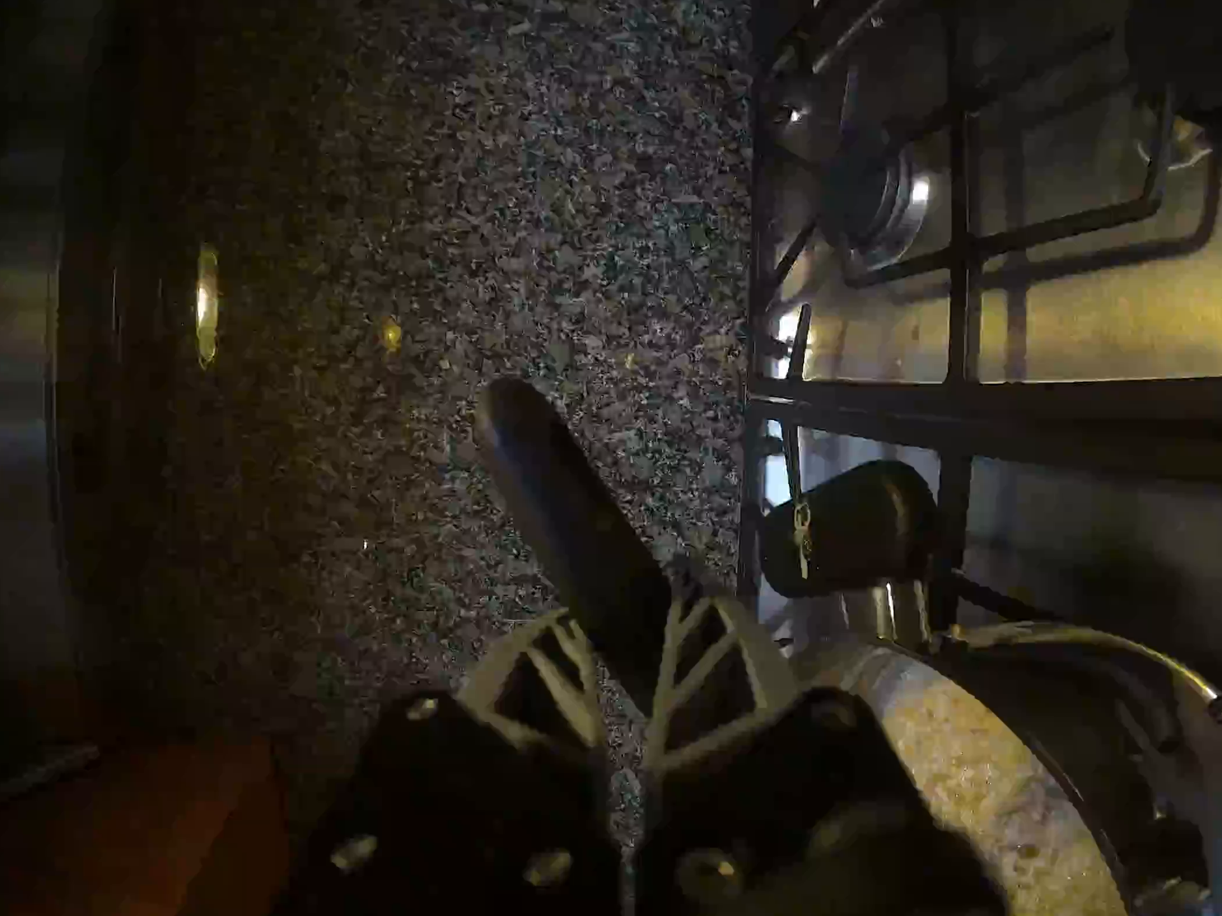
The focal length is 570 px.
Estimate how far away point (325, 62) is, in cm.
44.6
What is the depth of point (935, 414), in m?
0.274
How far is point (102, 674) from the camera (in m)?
0.420
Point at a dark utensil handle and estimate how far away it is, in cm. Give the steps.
Position in the image: (605, 573)
Opposite edges: (542, 565), (621, 513)
Size in the image = √((621 − 542)² + (565 − 513)²) = 95 px
True size ≈ 1.8 cm
Distance from the camera = focal length × true size ÷ size in the image = 570 × 1.8 ÷ 95 = 10.8 cm
